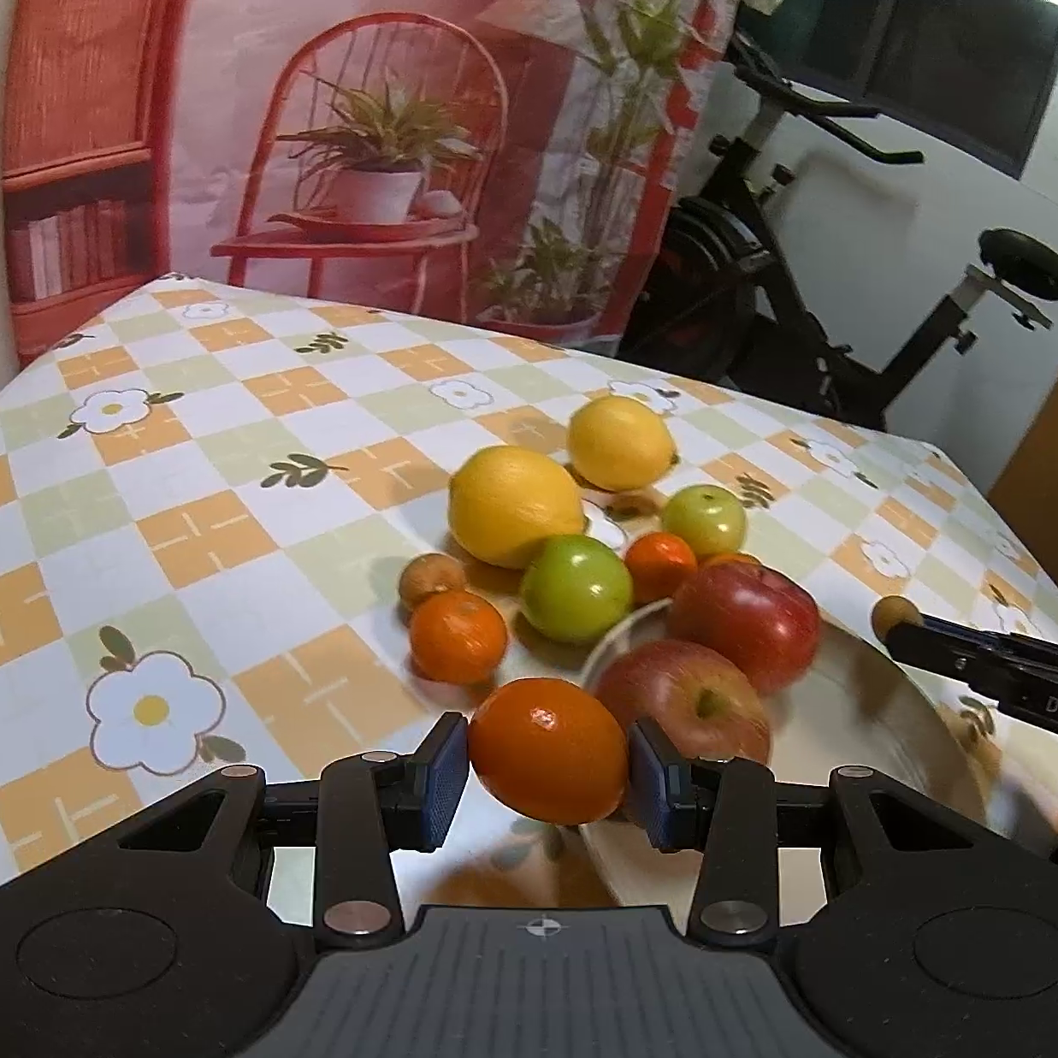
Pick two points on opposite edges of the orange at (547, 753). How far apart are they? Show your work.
Real size ≈ 3.4 cm
Edges: (547, 678), (547, 822)
Apparent size = 822 - 678 = 144 px
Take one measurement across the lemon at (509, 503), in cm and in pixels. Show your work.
Real size ≈ 6.0 cm
Edges: (454, 536), (566, 470)
Apparent size = √((566 - 454)² + (536 - 470)²) = 130 px
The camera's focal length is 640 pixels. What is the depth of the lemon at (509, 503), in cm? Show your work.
Depth = focal length × real size / apparent size = 640 × 6.0 / 130 = 29.5 cm
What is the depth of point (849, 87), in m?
1.191
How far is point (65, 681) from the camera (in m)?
0.200
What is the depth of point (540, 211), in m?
1.038
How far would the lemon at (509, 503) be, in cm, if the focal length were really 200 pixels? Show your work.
Depth = focal length × real size / apparent size = 200 × 6.0 / 130 = 9.2 cm
